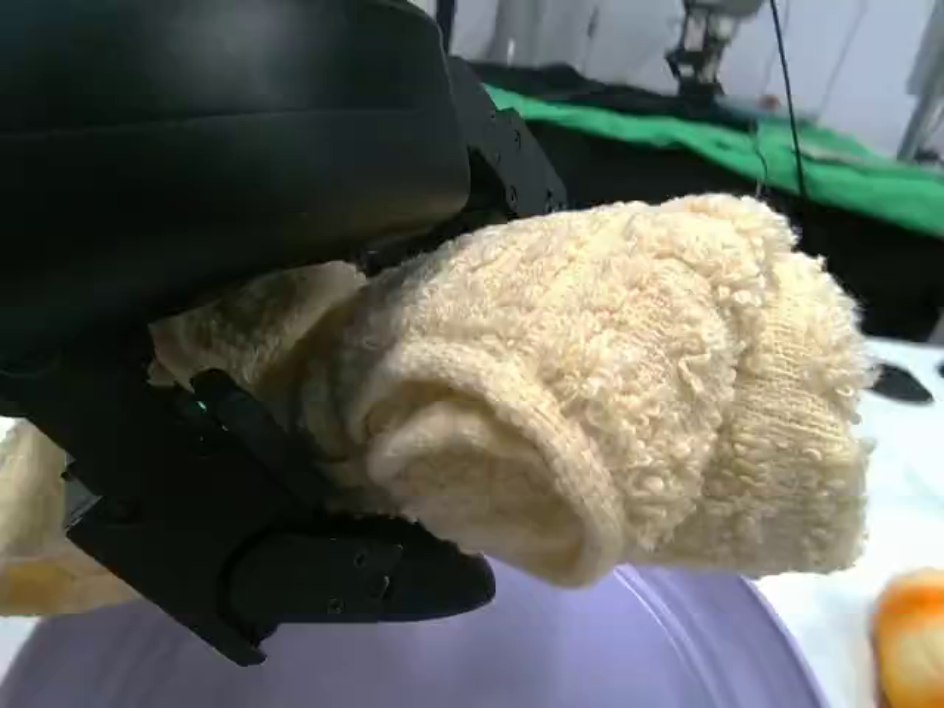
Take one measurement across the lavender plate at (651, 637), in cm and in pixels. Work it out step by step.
True size ≈ 19.3 cm
Edges: (34, 635), (785, 635)
Size in pixels = 785 - 34 = 751 px
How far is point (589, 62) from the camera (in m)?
1.723
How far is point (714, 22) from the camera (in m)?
1.006
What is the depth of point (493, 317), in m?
0.075
